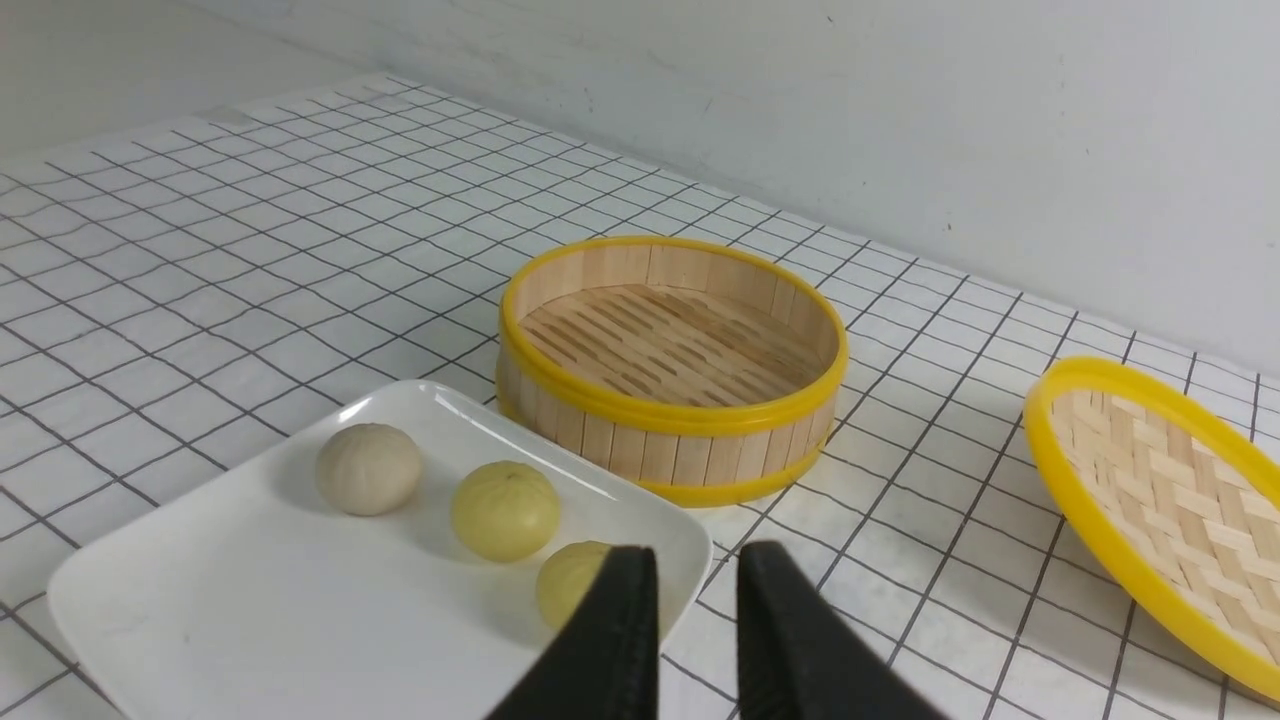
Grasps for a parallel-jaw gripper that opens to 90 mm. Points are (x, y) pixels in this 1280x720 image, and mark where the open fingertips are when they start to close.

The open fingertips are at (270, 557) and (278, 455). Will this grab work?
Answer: No

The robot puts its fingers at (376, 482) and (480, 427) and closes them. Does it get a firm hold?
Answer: No

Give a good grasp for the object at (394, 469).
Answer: [[302, 488], [440, 477]]

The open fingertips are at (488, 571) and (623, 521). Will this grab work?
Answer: No

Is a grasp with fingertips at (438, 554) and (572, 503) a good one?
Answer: Yes

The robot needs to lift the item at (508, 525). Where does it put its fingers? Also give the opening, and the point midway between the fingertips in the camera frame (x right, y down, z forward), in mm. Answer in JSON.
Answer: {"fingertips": [[431, 534], [580, 520]], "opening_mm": 76, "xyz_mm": [-79, 78, 470]}

